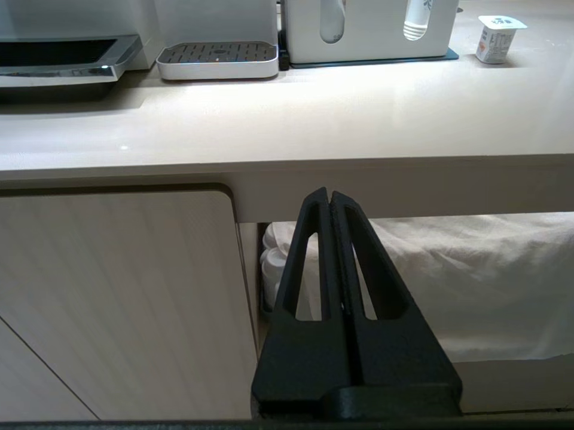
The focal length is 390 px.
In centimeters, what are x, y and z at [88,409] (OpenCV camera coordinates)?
(-46.4, 45.6, 90.7)

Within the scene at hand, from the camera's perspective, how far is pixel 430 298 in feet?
2.60

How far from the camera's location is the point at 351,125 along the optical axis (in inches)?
19.93

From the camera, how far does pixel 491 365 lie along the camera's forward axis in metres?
0.83

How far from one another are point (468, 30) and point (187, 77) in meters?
0.58

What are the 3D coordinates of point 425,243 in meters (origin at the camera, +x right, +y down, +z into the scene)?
(0.279, 0.057, 0.777)

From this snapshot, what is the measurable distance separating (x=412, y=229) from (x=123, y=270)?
0.55 meters

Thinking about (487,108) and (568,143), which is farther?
(487,108)

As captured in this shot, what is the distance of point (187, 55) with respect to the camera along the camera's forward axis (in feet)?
2.04

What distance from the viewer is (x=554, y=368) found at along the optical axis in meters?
0.86

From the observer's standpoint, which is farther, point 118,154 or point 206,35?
point 206,35

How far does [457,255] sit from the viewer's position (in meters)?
0.77

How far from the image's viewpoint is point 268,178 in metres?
0.47

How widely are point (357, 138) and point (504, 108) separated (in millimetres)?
227

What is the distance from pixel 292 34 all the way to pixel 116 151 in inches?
13.16

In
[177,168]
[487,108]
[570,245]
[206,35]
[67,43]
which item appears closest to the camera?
[177,168]

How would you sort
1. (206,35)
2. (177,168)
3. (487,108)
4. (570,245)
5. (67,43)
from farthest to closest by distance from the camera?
(570,245) → (206,35) → (67,43) → (487,108) → (177,168)

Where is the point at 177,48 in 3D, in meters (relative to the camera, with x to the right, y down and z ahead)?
(-0.181, -0.274, 0.644)

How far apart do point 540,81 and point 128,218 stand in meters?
0.64

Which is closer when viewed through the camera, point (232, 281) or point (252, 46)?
point (232, 281)

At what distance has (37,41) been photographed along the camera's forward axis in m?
0.60

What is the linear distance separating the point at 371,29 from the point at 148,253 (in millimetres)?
489

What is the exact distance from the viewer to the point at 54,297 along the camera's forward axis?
0.61 m
